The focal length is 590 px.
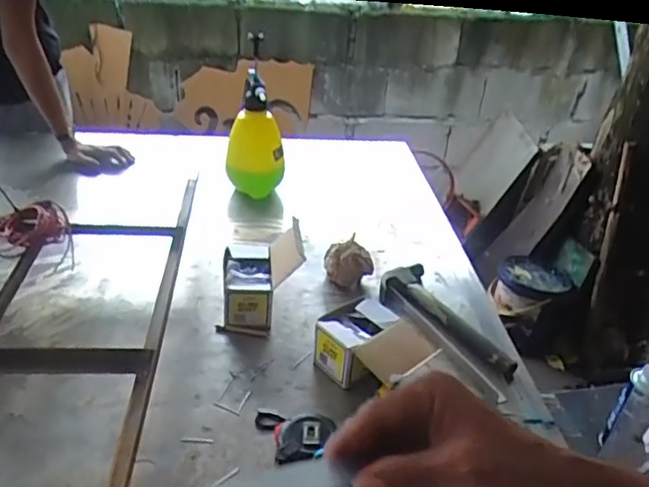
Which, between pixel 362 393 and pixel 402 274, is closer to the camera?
pixel 362 393

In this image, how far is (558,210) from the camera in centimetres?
217.9

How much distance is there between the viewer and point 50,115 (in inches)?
54.97

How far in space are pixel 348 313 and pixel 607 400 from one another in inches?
23.53

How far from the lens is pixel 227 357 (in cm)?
92.8

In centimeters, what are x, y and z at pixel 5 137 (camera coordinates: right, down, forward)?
(-80.5, -26.7, 149.9)

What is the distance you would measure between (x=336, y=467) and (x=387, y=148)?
4.533 ft

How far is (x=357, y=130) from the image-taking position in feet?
8.827

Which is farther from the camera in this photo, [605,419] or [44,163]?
[44,163]

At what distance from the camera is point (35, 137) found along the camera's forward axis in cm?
149.1

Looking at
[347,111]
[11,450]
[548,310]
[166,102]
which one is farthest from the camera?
[347,111]

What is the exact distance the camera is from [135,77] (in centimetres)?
214.6

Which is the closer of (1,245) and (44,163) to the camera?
(1,245)

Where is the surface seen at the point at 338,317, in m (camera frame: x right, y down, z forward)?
(0.022, 0.114, 0.919)

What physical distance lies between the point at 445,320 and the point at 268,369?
0.325 metres

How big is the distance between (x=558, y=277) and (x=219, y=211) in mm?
1276

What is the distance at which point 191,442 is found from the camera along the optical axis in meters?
0.785

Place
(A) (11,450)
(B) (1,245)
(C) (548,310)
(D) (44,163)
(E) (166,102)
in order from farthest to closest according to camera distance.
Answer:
(E) (166,102) → (C) (548,310) → (D) (44,163) → (B) (1,245) → (A) (11,450)

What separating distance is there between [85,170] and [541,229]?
160.7 cm

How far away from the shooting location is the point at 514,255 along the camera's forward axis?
2.177 m

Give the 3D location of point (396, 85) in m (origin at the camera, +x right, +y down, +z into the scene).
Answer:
(0.293, -0.648, 2.427)

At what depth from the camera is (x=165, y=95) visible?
2.160 m

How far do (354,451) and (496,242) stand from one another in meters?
2.071
